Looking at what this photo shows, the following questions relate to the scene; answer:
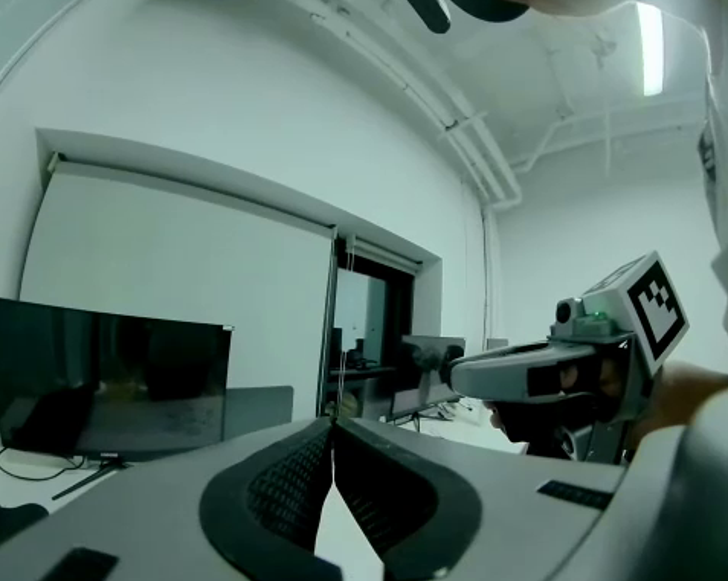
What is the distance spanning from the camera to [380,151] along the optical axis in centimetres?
141.4

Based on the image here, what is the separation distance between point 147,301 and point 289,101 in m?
1.14

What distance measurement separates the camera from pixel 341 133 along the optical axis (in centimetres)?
118.4

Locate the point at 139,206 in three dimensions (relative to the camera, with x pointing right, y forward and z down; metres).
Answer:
(-0.831, 0.614, -0.344)

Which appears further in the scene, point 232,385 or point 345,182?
point 345,182

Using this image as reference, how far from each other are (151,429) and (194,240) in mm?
695

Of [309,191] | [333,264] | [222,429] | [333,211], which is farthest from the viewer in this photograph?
[333,264]

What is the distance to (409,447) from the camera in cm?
7.4

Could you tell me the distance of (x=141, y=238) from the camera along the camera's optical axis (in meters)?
0.62

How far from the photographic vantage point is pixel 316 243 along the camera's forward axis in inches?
46.56

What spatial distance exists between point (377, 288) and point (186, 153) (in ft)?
4.85

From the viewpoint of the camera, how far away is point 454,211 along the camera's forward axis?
210.7 centimetres

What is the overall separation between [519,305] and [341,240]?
2.36 m

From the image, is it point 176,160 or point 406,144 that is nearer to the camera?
point 176,160

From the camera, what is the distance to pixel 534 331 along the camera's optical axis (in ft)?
7.79

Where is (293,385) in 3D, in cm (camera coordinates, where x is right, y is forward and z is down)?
(-33.3, 101.6, 45.8)

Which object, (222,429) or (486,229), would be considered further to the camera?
(486,229)

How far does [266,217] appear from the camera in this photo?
0.99m

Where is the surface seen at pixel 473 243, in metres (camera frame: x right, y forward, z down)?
(1.187, 2.411, -0.517)

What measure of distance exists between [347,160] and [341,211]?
0.32 metres

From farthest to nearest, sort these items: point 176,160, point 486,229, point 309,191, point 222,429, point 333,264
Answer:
1. point 486,229
2. point 333,264
3. point 309,191
4. point 176,160
5. point 222,429

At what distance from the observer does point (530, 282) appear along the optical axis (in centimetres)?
250.2

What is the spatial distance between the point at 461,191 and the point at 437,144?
571 millimetres
